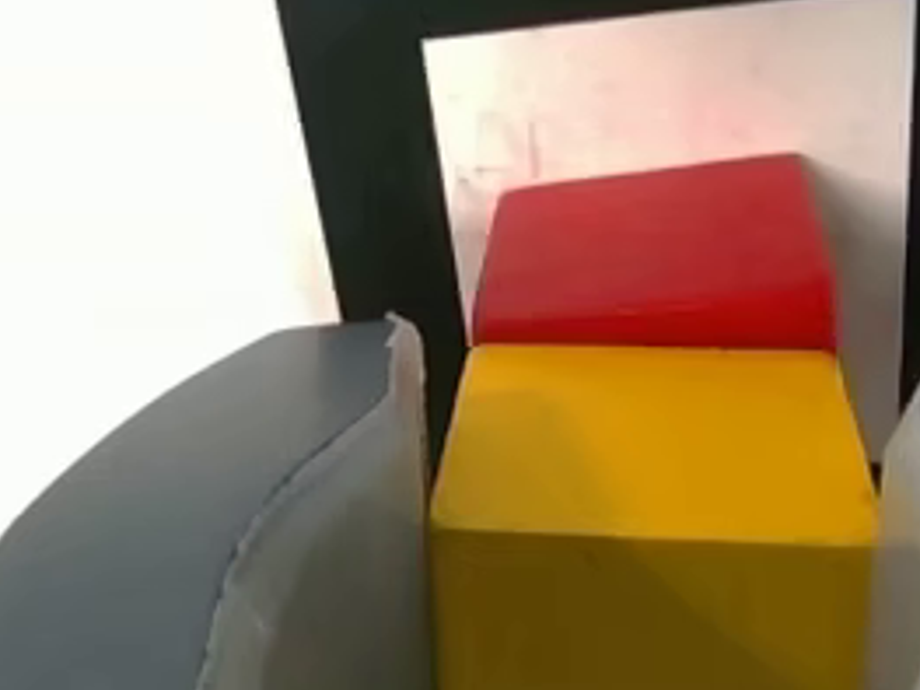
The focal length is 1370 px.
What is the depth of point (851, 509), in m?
0.119
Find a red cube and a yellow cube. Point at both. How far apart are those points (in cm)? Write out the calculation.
Red cube: pixel (683, 257), depth: about 15.7 cm
Yellow cube: pixel (652, 513), depth: about 12.0 cm
Difference in the image plane: about 3.0 cm
Depth difference = 15.7 - 12.0 = 3.7 cm
Straight-line distance = sqrt(difference in the image plane^2 + depth difference^2) = sqrt(3.0^2 + 3.7^2) = 4.8 cm
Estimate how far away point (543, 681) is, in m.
0.123
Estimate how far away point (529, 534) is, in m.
0.119
